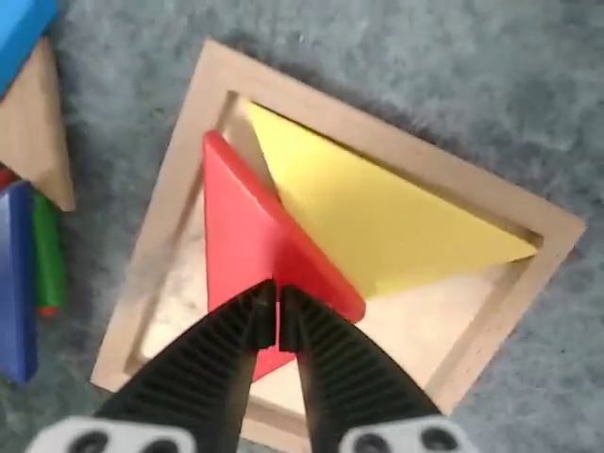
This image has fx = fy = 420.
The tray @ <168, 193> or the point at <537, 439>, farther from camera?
The point at <537, 439> is deeper.

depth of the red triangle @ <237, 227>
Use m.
Its depth is about 0.122 m.

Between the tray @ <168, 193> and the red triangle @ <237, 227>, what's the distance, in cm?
It comes to 2.4 cm.

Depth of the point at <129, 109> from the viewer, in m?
I'd say 0.128 m.

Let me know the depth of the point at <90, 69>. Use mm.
I'd estimate 125 mm.

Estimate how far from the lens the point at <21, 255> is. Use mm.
I'd say 118 mm.

